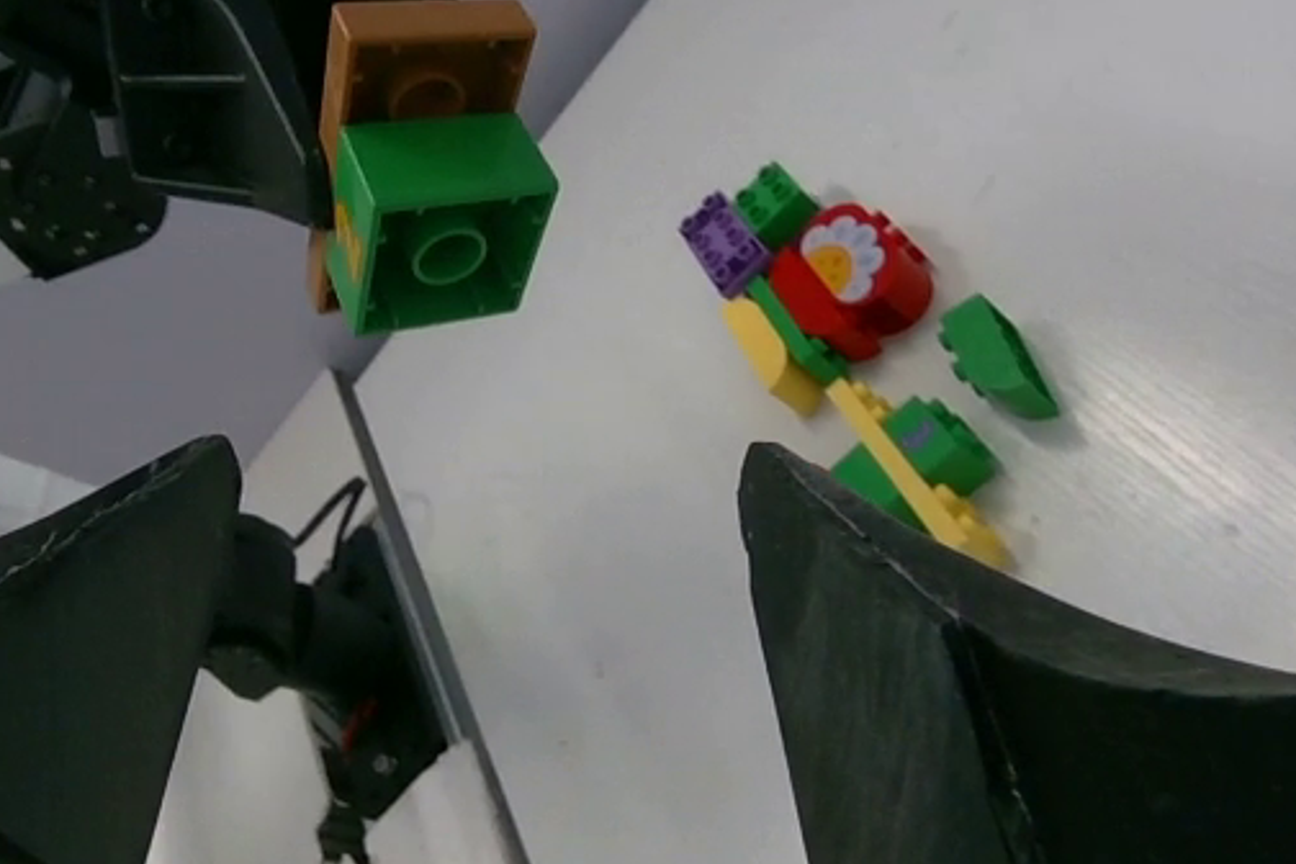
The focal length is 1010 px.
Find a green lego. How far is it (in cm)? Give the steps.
Pixel: (441, 199)
Endpoints: (335, 231), (547, 213)
Apparent size = sqrt((547 - 335)**2 + (231 - 213)**2) = 213 px
Physical size ~ 3.6 cm
Depth = focal length * physical size / apparent size = 1010 * 3.6 / 213 = 17.1 cm
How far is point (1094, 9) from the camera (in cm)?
45.9
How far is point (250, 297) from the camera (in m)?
0.824
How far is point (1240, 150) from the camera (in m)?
0.381
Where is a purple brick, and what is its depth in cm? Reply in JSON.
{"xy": [716, 235], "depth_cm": 52.7}
